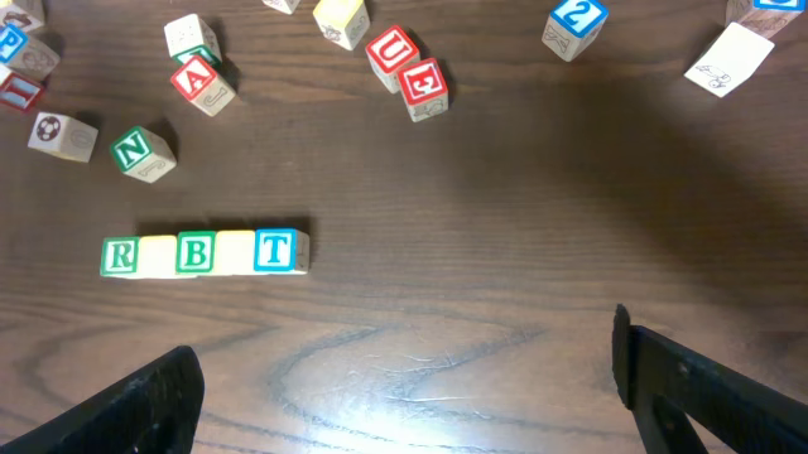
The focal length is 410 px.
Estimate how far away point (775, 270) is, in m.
0.268
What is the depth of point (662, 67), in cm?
30.1
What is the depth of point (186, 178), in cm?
33.7
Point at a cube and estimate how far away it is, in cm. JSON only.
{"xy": [142, 151], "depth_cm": 31.2}
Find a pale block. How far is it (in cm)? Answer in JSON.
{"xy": [344, 20], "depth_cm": 30.8}
